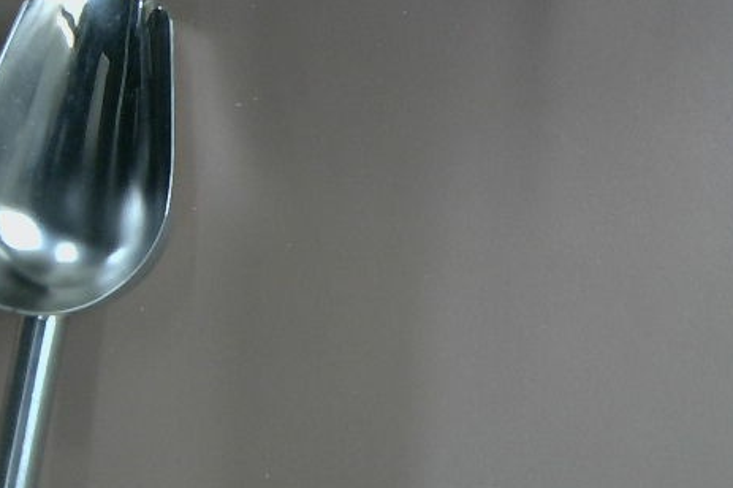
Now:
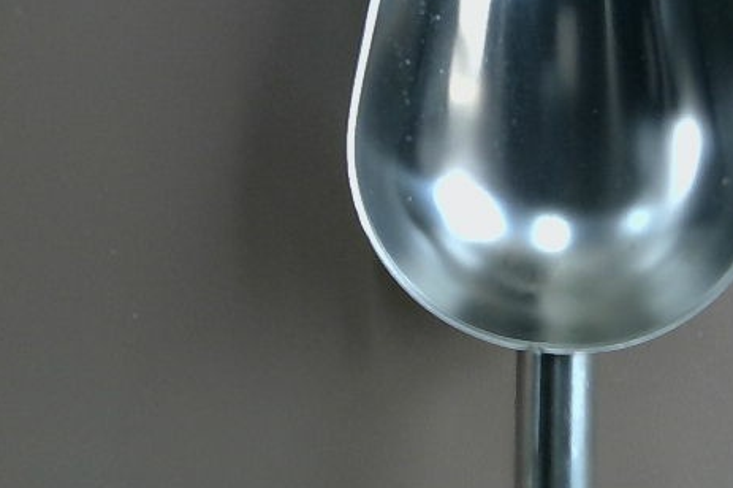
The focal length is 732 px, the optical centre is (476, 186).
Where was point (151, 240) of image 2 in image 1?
out of view
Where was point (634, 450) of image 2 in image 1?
[133, 395]
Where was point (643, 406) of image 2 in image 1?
[141, 367]
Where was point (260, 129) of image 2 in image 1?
out of view
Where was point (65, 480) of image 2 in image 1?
out of view
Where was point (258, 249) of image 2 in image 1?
out of view
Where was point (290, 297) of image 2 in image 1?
out of view
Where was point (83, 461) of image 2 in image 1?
out of view
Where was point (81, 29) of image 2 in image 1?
out of view
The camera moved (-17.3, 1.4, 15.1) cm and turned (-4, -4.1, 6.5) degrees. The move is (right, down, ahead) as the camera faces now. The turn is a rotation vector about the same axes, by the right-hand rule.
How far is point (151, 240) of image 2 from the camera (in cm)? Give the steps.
Match in image 1: out of view, so can't triangulate
Estimated depth ≈ 22.3 cm
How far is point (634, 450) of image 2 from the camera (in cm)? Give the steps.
Match in image 1: (133, 395)
Lens distortion: small
With the camera's turn undone = (133, 395) rotated by (4, 4.1, -6.5) degrees = (222, 368)
Parallax in x = 222 - 634 = -412 px
Pixels from centre = 222 - 476 = -254 px
Depth = (focal length * move right - pixels from centre * move ahead) / parallax = (732 * (-17.3) - (-254) * 15.1) / (-412) = (-12663.6 - (-3835.4)) / (-412) = -8828.2 / (-412) = 21.4 cm
